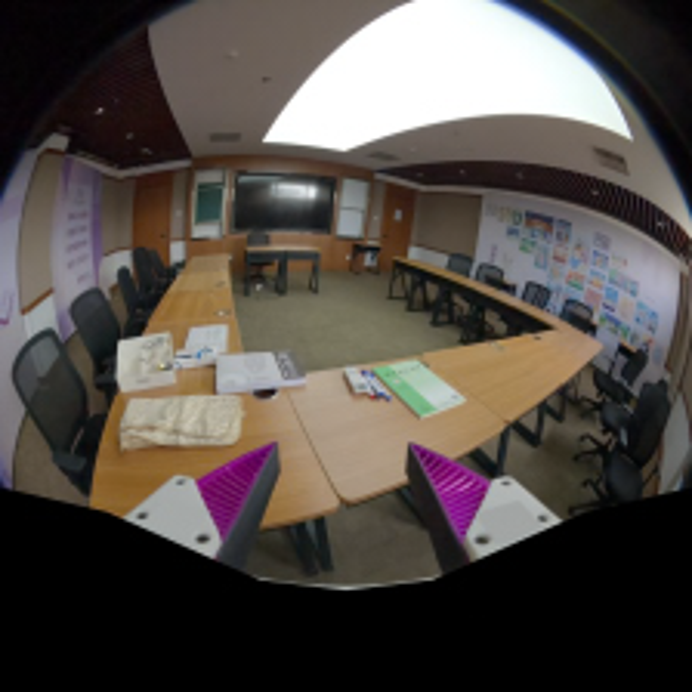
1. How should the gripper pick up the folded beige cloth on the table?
Pinch a raised fold of the fabric between the jaws and lift it gently.
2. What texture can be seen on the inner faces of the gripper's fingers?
The purple inner faces have a row of parallel ridges.
3. Need depth of the wooden table seen at (341, 440) from the camera. Report lengths in meters.
0.65
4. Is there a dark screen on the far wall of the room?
Yes, there is.
